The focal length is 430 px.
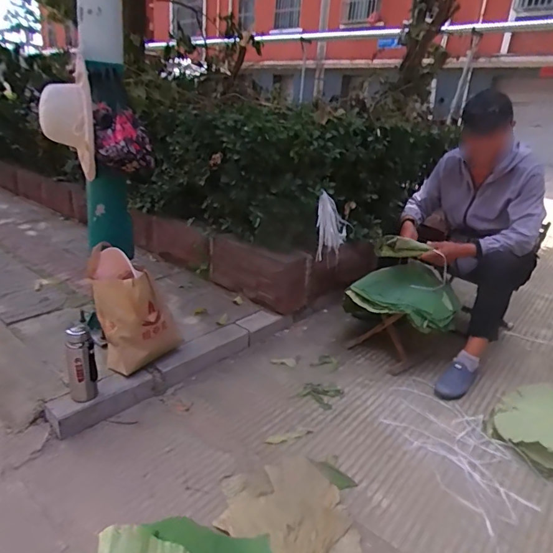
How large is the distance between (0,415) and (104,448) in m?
0.415

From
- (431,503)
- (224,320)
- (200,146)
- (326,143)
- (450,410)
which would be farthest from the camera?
(200,146)

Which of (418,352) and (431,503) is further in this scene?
(418,352)

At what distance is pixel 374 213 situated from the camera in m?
2.416

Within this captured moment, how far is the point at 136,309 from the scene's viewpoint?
4.837ft

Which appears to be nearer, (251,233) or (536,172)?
(536,172)

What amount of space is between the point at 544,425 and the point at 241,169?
157.2 centimetres

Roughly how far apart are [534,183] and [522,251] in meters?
0.271

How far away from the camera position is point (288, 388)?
1.638 m

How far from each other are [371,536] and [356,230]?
1492 mm

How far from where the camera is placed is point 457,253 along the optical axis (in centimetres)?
175.2

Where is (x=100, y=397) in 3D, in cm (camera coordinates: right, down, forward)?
(-58.7, 40.2, 142.1)

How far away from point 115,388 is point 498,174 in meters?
1.687

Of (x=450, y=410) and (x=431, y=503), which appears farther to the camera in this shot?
(x=450, y=410)

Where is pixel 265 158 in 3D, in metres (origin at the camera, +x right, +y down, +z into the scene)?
(-0.048, -0.524, 1.891)

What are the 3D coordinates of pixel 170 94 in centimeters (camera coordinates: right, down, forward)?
(-61.9, -106.4, 249.6)

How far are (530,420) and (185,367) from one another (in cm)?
125.4

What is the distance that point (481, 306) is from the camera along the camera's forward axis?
5.650 ft

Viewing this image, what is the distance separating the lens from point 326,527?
3.454 feet

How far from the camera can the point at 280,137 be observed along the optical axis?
1.813m

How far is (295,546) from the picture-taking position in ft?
3.271

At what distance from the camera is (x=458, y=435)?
144.4cm

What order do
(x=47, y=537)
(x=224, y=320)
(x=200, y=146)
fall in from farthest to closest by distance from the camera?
(x=200, y=146), (x=224, y=320), (x=47, y=537)
